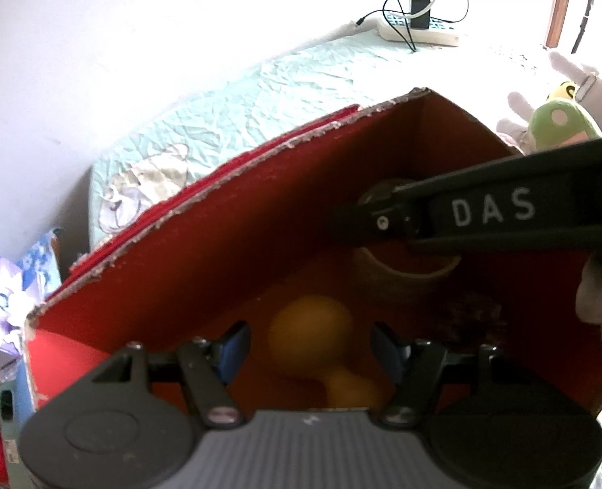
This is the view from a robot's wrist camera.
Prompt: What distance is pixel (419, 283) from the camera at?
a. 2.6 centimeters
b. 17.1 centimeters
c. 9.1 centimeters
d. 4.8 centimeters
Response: b

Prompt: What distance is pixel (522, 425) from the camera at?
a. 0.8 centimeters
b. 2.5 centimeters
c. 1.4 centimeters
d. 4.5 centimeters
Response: d

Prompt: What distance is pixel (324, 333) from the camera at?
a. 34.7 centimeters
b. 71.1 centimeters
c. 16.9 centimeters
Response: c

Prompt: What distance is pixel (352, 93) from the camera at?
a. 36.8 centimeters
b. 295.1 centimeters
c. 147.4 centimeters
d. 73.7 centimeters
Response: a

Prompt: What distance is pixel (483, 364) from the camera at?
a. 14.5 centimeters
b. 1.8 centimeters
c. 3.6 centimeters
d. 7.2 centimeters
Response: d

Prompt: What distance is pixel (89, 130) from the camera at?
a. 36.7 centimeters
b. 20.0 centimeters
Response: a

